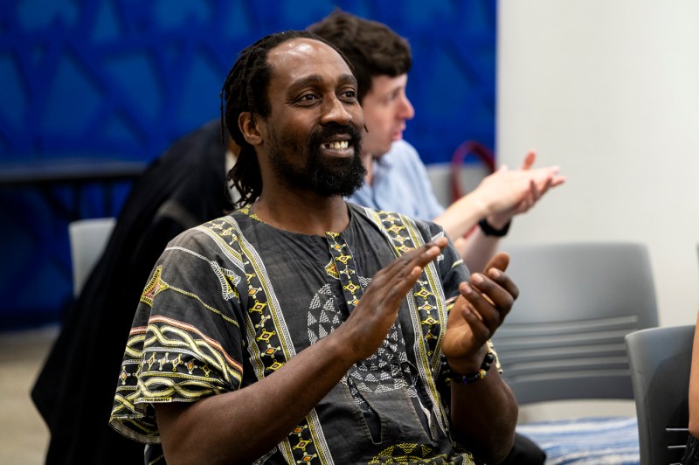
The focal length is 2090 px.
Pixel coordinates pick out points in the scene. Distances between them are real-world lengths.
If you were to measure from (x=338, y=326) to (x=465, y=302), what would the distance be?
0.95ft

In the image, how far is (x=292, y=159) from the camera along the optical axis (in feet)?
12.5

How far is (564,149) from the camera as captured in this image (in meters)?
6.87

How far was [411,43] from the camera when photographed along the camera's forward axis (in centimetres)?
1340

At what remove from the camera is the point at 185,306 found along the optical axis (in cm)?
347

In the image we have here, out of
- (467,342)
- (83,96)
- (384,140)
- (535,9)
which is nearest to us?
(467,342)

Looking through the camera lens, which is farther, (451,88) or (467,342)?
(451,88)

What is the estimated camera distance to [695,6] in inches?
243

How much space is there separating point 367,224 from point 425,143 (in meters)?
9.58

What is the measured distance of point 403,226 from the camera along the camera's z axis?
4.09m

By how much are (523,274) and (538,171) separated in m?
0.30

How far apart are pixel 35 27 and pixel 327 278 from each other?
8536 millimetres

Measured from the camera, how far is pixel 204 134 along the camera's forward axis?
6078mm

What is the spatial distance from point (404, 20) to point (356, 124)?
31.2 feet

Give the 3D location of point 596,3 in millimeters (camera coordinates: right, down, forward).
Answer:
(776, -718, 6566)

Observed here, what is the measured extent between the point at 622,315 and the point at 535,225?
4.82 feet

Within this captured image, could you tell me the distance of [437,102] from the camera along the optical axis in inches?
538

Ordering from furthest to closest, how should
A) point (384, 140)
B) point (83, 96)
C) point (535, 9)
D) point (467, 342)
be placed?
point (83, 96) → point (535, 9) → point (384, 140) → point (467, 342)

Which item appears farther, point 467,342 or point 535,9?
point 535,9

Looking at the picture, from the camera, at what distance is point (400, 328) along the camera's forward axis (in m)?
3.80

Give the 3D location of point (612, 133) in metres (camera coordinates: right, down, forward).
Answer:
(0.83, -0.31, 6.62)

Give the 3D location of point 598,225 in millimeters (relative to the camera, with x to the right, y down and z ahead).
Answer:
(808, -21, 6793)

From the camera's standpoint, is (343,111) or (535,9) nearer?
(343,111)
